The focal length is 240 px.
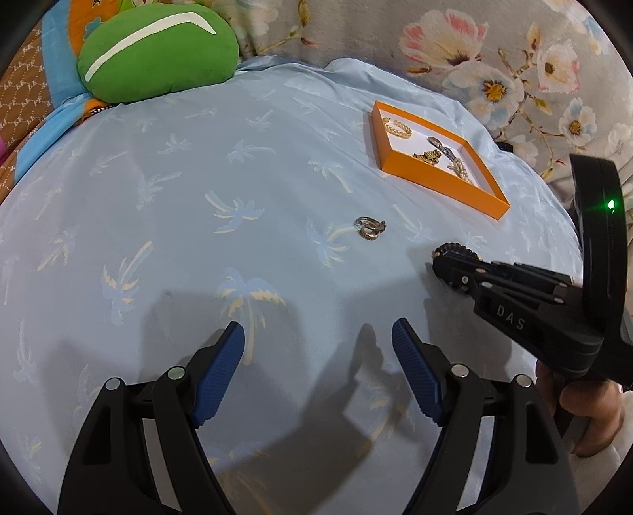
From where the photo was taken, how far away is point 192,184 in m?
0.18

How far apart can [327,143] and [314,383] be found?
0.26 metres

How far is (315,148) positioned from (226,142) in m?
0.10

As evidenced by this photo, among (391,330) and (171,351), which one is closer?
(171,351)

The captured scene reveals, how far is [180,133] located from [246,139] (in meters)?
0.08

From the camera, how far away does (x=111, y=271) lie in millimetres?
120

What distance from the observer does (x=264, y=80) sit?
34.3 centimetres

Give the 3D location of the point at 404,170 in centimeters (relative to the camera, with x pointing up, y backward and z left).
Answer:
(10.1, -25.7, -10.2)

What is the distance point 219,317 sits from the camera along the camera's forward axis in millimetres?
127

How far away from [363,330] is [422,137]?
395 mm

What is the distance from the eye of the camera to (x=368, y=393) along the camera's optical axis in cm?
12.0

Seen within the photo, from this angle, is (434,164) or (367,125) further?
(367,125)

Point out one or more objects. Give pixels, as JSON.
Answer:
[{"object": "green cushion", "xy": [158, 56]}]

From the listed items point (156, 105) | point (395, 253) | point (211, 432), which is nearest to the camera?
point (211, 432)

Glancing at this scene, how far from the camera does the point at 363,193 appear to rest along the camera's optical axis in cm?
22.5

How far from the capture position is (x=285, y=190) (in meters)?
0.20

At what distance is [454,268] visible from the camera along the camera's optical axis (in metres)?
0.16

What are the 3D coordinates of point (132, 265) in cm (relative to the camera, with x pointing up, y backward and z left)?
(-0.5, -12.8, 12.2)
